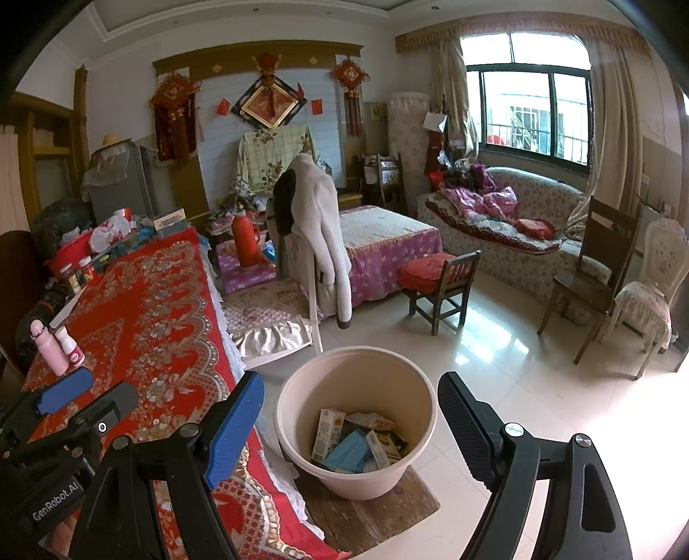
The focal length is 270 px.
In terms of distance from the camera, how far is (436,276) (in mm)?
1367

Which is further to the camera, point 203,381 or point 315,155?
point 315,155

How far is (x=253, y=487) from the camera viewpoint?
0.255 meters

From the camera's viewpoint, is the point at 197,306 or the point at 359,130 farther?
the point at 359,130

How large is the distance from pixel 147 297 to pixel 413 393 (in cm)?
79.5

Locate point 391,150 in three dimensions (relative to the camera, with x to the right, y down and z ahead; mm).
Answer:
(598, -2040, 3031)

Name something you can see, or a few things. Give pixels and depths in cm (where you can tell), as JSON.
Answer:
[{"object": "bucket wall", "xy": [358, 375], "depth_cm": 53.5}, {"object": "window", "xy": [534, 108]}]

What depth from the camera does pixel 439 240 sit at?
185.8cm

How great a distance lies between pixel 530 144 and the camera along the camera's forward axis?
6.805 feet

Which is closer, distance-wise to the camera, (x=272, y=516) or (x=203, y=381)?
(x=272, y=516)

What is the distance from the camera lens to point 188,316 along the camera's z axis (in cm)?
56.2

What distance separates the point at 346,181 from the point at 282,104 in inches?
52.03

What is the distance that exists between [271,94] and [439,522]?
367.2 cm

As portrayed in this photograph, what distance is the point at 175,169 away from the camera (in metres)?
2.079

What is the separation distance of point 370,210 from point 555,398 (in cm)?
208.0

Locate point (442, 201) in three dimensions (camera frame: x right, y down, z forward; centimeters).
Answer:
(93.4, -102.3, 233.1)

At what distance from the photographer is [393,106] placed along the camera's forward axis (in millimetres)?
2668

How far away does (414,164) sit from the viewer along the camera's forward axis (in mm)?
2953
